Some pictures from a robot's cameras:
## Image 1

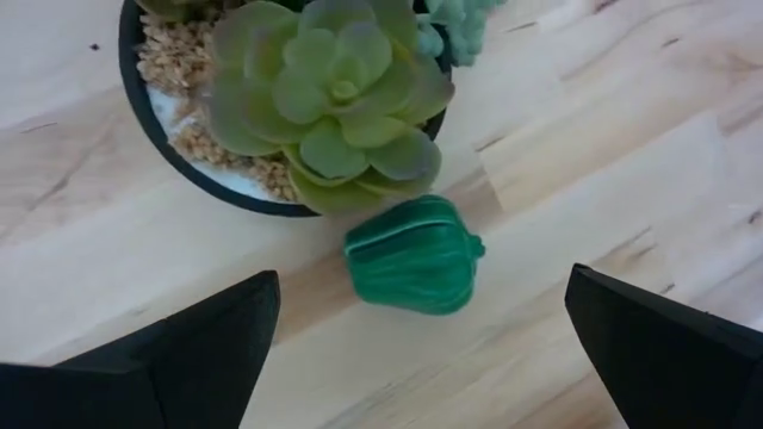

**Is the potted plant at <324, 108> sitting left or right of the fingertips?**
left

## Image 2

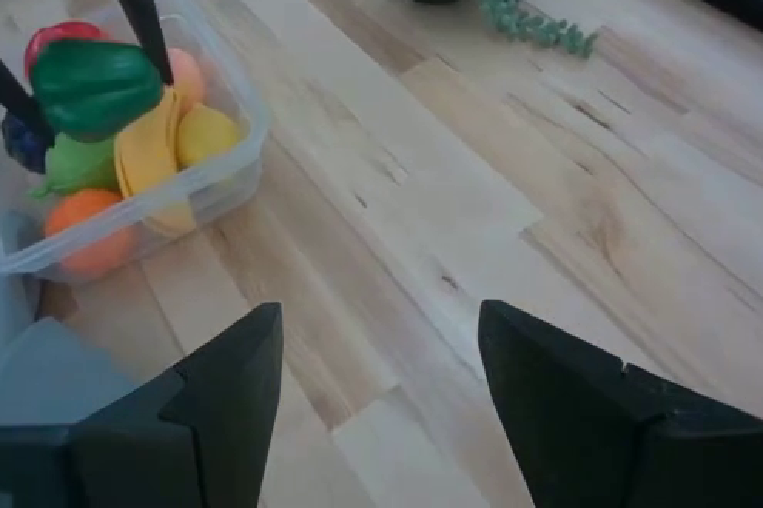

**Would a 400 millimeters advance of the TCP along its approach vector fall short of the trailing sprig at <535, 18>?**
no

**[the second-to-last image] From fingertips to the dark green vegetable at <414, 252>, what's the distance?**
approximately 42 millimeters

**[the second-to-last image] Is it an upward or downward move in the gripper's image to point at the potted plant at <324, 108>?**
up

